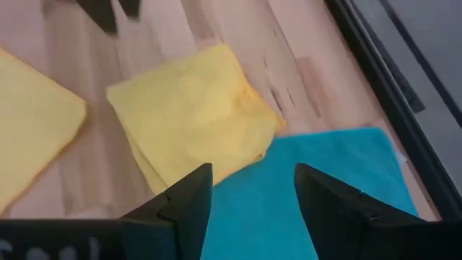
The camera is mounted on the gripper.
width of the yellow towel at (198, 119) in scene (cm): 16.1
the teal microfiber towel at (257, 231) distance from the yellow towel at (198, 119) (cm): 14.0
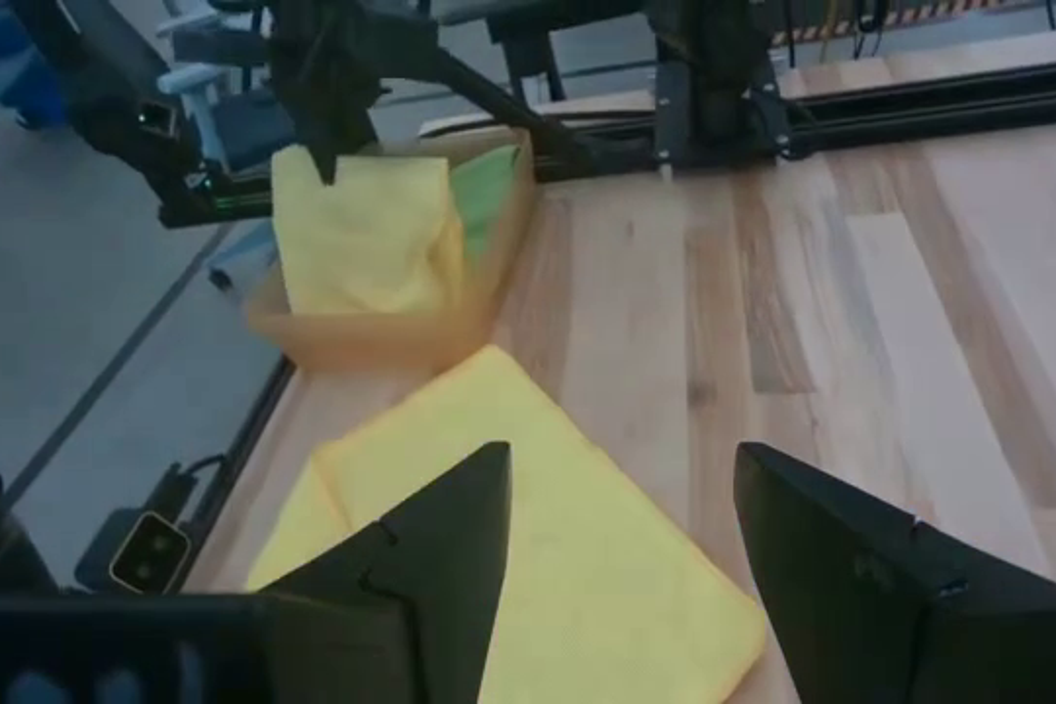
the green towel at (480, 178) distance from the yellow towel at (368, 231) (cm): 14.7
